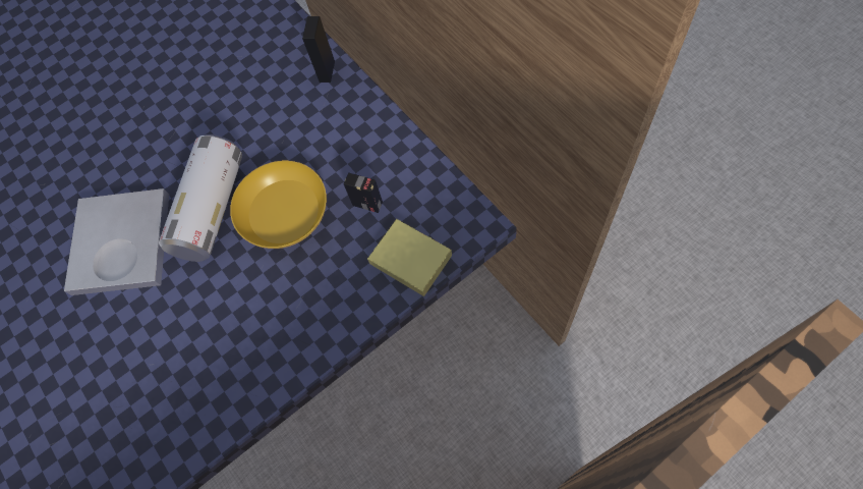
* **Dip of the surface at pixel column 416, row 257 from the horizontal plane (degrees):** 0
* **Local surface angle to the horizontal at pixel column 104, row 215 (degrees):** 0
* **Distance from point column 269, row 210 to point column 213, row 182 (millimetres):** 66
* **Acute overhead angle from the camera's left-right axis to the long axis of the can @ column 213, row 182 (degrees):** 80
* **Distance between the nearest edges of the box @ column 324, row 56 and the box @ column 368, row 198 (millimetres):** 162
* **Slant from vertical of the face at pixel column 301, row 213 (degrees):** 90
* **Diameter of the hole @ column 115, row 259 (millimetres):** 50
